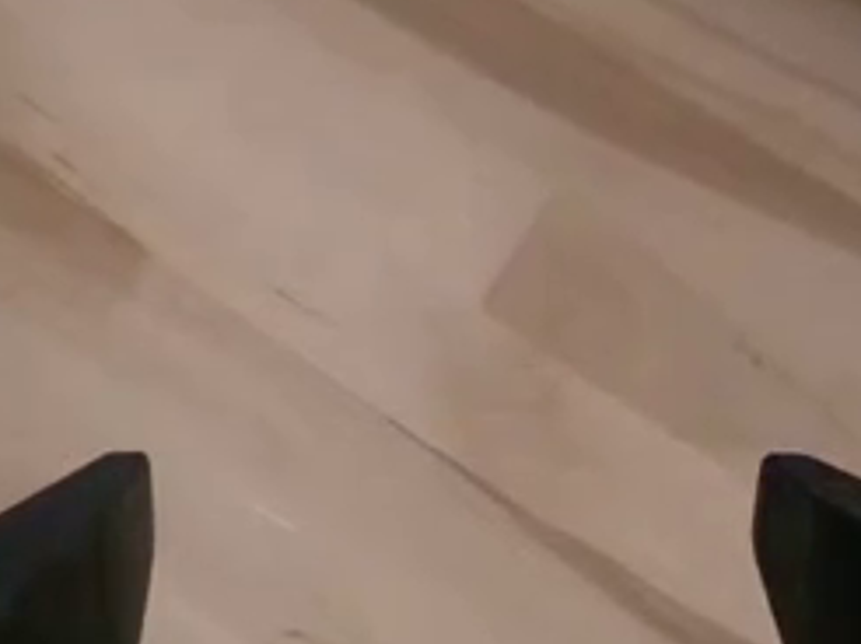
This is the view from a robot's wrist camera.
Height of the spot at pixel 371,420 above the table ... 0.0 centimeters
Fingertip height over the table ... 26.5 centimeters
